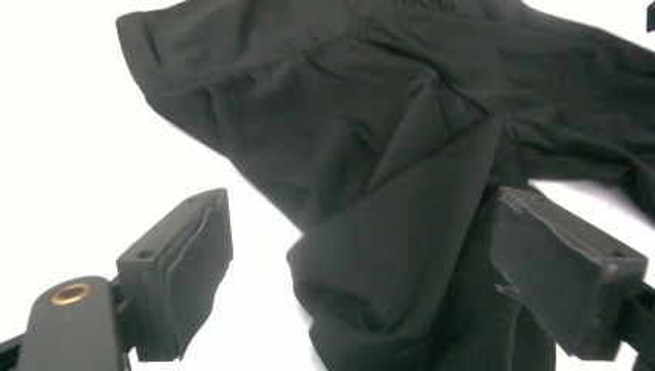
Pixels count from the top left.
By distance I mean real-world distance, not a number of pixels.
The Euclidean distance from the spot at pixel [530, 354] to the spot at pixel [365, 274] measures 3.1 inches.
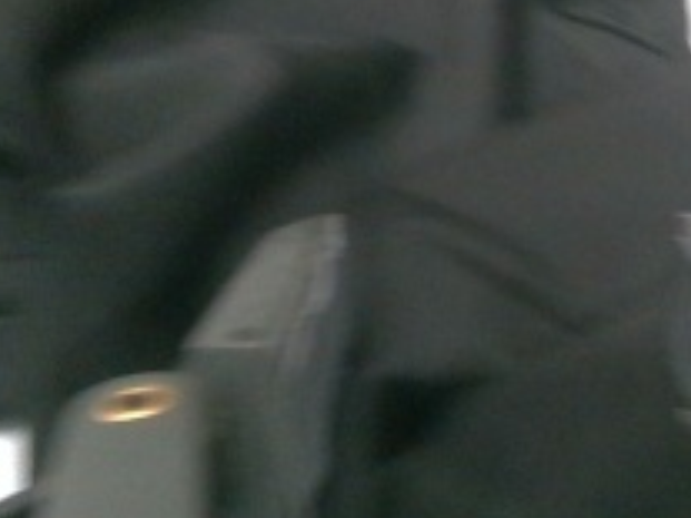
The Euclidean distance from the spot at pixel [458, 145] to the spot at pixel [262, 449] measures 4.2 inches.
